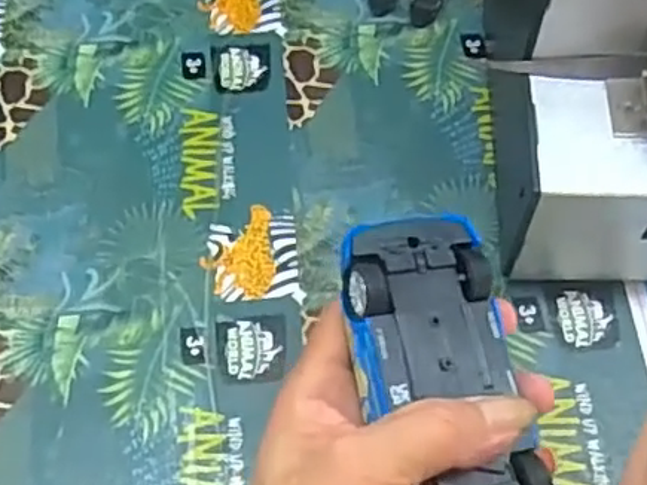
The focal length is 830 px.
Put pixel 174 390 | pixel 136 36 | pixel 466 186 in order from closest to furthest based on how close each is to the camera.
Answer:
pixel 174 390 → pixel 466 186 → pixel 136 36

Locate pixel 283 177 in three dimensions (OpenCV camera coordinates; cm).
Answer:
(-1.8, -3.0, 38.5)

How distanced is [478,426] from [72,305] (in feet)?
0.620

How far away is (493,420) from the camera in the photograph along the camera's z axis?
0.263 m

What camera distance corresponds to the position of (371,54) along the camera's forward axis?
0.414 meters

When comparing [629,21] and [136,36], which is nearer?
[629,21]

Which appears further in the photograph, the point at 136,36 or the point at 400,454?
the point at 136,36

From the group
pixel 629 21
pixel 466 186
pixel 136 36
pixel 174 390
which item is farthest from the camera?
pixel 136 36

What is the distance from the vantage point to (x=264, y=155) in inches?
15.38

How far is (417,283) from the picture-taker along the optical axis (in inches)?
11.34

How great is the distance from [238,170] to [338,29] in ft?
0.316

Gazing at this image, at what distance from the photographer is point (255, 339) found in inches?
13.86

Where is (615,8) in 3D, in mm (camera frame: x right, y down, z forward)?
(105, -84, 289)

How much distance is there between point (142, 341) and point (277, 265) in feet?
0.213

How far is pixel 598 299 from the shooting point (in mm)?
353

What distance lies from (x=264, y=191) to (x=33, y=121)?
0.119 m

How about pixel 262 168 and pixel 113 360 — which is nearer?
pixel 113 360

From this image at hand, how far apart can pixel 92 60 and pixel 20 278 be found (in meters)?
0.119

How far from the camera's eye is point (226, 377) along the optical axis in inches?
13.60

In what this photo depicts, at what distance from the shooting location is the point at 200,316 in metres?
0.356

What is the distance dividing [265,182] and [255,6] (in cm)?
10.6

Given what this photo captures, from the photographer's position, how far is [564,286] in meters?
0.357

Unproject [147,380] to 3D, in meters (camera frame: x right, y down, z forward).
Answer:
(-0.071, 0.056, 0.345)
